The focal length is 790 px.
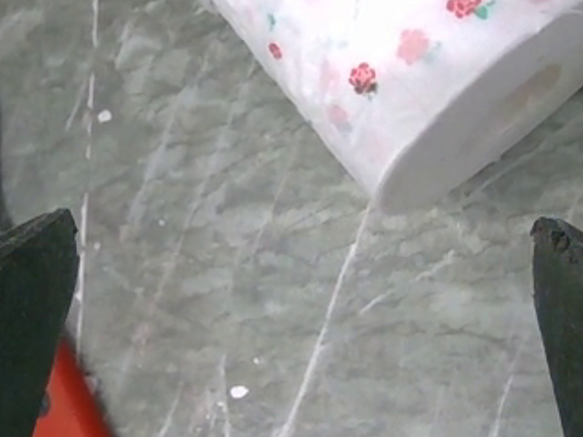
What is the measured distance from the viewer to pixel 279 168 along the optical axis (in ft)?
1.118

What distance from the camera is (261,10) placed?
24.4 centimetres

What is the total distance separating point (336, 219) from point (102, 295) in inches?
4.75

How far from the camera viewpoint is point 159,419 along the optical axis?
361 mm

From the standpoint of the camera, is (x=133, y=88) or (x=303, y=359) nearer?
(x=303, y=359)

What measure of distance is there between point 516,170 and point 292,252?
99 mm

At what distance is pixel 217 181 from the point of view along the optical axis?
35.3 centimetres

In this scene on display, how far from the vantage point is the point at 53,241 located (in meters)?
0.144

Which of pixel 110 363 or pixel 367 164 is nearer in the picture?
pixel 367 164

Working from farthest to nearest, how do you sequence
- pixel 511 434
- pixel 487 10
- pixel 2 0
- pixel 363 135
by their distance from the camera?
pixel 2 0, pixel 511 434, pixel 363 135, pixel 487 10

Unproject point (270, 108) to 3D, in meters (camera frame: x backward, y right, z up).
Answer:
(-0.344, -0.009, 0.049)

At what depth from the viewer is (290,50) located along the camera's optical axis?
0.240 m

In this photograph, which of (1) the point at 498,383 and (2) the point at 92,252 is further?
(2) the point at 92,252

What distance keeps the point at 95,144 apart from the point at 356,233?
5.46 inches

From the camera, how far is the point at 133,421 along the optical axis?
367 millimetres

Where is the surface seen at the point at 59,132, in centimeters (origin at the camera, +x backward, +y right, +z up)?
(-39.1, -11.3, 4.3)

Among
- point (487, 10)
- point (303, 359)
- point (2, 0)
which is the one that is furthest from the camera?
point (2, 0)

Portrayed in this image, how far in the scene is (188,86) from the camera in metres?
0.361

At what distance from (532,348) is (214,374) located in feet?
0.445

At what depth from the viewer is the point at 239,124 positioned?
34.9 cm

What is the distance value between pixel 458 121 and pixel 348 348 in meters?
0.133

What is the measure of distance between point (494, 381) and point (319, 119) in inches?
5.00

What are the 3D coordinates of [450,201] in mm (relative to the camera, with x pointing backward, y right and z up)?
(-309, 63, 7)
